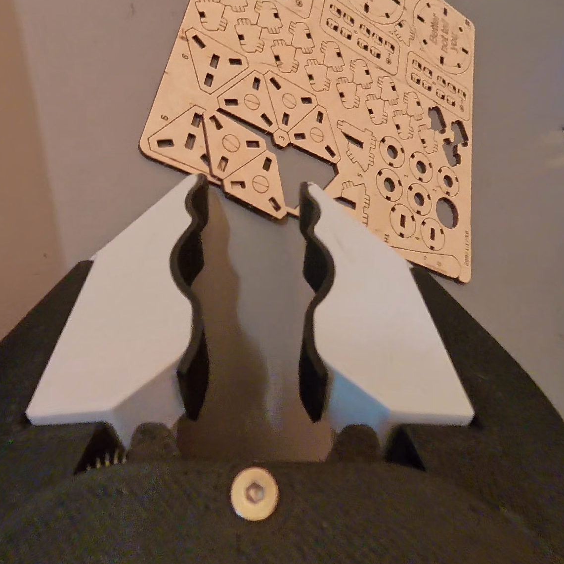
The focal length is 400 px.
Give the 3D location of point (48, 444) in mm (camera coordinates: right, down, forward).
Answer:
(-35, 23, 62)

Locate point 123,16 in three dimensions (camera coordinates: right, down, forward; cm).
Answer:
(-6.4, -10.6, 14.0)

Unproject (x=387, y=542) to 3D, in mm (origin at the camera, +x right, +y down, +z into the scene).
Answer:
(12, 29, 52)

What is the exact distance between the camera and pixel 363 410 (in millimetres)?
72

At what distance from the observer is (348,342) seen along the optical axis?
7.9 cm

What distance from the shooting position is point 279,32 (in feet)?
0.577

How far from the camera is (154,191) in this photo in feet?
0.470

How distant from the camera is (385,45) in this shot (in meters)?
0.214

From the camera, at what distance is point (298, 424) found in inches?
6.55

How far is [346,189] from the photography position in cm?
18.8

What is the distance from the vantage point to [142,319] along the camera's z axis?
0.080 meters

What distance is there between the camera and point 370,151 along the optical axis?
0.198 m
